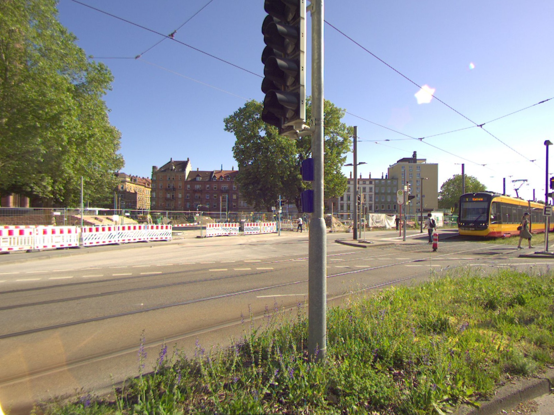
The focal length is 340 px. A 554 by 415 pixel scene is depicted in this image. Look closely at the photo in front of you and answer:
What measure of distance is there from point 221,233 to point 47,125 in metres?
14.5

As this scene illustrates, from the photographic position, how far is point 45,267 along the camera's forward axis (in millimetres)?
9651

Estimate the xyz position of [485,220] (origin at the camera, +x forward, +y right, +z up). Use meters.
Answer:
(24.55, 14.76, -0.91)

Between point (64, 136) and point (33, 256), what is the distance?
15.4m

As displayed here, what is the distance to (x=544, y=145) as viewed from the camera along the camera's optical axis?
14633 millimetres

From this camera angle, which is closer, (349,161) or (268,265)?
(268,265)

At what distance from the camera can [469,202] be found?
84.7ft

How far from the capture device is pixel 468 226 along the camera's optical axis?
82.1ft

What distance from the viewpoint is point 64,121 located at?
26.1m

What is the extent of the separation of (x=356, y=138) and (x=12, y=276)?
19.5 metres

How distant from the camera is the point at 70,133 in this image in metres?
25.7

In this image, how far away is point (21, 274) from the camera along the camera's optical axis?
8303 mm

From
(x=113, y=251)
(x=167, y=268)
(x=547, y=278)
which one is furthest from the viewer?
(x=113, y=251)

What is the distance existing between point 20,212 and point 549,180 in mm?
68966

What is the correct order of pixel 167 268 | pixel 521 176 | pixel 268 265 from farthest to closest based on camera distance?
pixel 521 176 > pixel 268 265 > pixel 167 268

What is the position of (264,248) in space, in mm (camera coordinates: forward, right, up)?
(15330, -572, -1775)

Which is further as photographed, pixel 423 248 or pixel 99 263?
pixel 423 248

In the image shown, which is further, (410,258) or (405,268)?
(410,258)

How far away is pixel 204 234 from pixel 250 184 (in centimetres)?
2549

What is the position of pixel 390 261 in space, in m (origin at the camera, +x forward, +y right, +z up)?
(11.11, 3.65, -1.70)

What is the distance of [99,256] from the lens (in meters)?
12.4

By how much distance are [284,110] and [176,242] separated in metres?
18.2

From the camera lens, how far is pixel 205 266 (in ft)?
31.4
